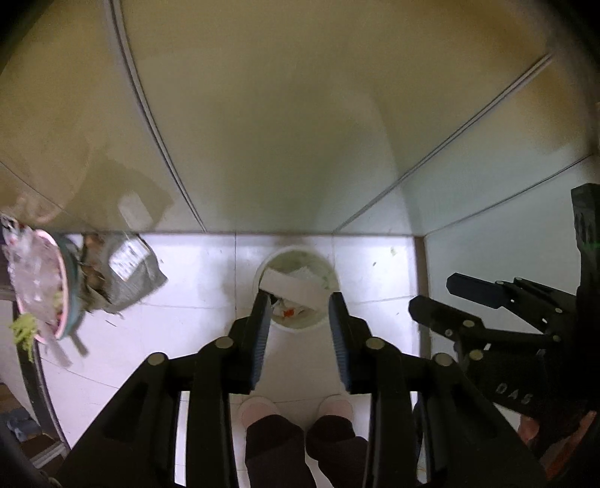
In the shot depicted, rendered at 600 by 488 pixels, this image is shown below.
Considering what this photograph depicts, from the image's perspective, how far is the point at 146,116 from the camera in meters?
0.188

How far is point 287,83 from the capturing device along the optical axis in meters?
0.181

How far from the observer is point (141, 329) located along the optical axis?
1.610 feet

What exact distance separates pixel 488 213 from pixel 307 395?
69.3 cm

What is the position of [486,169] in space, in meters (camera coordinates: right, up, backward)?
(0.343, 0.132, -0.308)

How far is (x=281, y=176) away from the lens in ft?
1.203

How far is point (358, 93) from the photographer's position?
194 mm

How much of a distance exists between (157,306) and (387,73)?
26.47 inches

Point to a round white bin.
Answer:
[296,327]

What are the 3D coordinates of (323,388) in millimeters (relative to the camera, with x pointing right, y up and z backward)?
(65, -417, -560)

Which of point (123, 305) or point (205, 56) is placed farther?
point (123, 305)

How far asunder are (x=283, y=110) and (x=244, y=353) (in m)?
0.233

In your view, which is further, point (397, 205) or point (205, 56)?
point (397, 205)

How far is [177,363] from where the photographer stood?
0.219 ft

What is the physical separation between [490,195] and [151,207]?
2.497 ft

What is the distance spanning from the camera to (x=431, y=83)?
0.164 meters

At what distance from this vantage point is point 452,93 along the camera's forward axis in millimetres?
170

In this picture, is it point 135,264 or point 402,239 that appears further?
point 402,239
